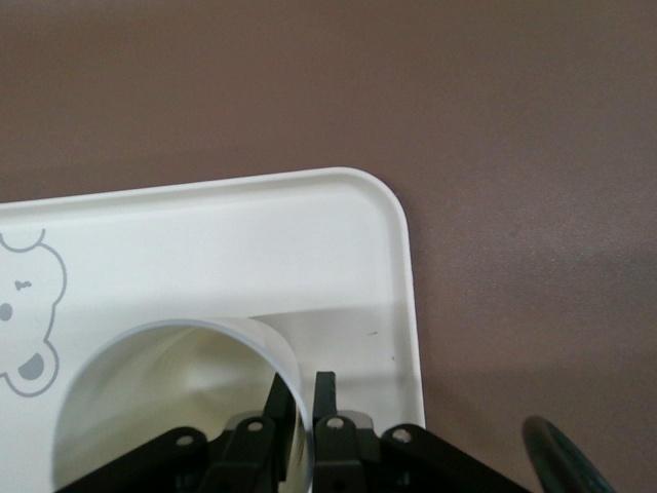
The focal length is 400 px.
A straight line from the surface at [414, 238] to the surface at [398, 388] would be 7.2 cm long.
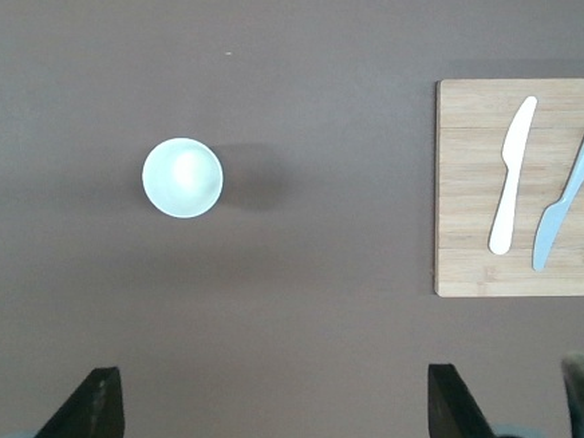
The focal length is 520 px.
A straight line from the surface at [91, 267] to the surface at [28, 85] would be 21.3 cm long.
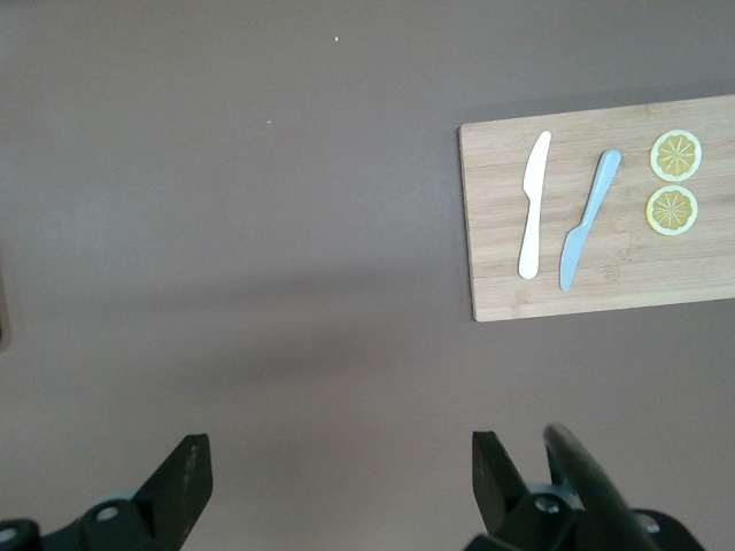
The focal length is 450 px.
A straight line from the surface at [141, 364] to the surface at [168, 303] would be 9.0 cm long.
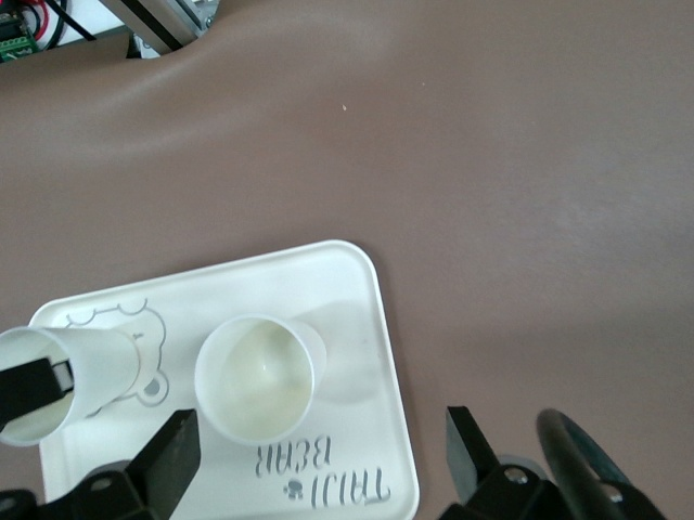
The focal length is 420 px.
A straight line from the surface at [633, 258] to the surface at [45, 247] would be 47.8 cm long.
